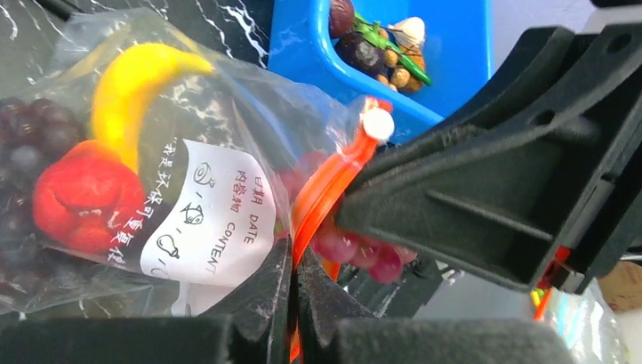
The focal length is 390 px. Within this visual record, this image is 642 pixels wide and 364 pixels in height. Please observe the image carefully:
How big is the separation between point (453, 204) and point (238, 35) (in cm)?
34.9

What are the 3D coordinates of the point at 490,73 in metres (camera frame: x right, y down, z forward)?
(0.223, -0.143, 0.525)

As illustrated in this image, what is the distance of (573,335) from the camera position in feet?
2.64

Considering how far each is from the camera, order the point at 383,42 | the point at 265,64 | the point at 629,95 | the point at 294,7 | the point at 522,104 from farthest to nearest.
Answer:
the point at 383,42 > the point at 265,64 > the point at 294,7 > the point at 522,104 > the point at 629,95

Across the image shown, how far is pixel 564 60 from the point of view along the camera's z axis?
0.17 m

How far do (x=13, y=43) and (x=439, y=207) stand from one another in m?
0.33

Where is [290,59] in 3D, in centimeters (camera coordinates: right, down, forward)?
(-3.1, -12.4, 39.2)

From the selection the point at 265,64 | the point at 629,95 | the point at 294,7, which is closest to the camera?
the point at 629,95

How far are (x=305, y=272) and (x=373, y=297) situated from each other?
0.42 metres

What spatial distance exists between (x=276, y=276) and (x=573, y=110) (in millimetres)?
110

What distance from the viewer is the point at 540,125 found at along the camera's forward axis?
135 millimetres

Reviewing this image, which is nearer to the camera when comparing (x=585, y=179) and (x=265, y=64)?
(x=585, y=179)

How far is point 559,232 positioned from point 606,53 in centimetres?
6.2

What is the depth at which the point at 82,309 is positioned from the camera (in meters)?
0.28

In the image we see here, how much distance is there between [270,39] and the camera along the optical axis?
0.44 meters

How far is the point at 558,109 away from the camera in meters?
0.13

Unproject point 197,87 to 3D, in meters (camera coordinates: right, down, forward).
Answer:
(-0.060, -0.046, 0.187)

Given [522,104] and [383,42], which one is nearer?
[522,104]

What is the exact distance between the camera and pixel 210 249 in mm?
150

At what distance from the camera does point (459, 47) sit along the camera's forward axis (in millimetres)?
560

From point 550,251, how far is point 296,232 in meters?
0.09

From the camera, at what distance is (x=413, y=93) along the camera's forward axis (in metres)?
0.59

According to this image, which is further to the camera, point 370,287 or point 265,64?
point 370,287
